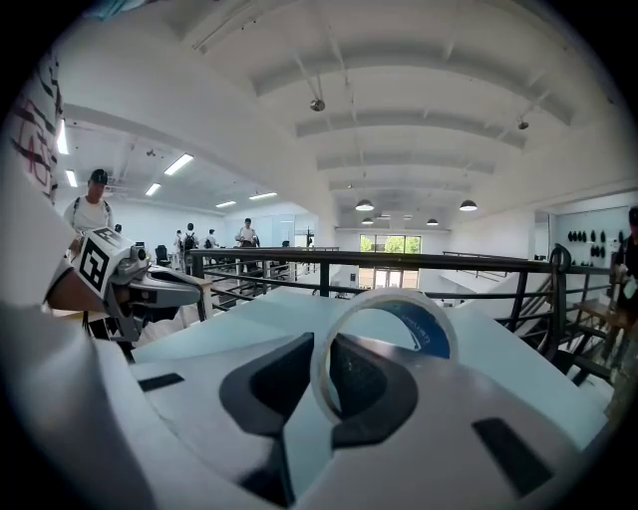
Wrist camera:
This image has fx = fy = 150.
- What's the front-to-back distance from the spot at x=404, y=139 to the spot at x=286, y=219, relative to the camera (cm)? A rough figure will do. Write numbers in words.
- Two hundred thirty-eight centimetres
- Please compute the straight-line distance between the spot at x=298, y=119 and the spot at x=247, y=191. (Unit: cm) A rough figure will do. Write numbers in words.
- Three hundred thirty centimetres
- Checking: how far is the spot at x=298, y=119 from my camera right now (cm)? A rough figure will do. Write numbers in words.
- Two hundred sixty centimetres
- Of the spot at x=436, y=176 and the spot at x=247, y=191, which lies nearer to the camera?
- The spot at x=436, y=176
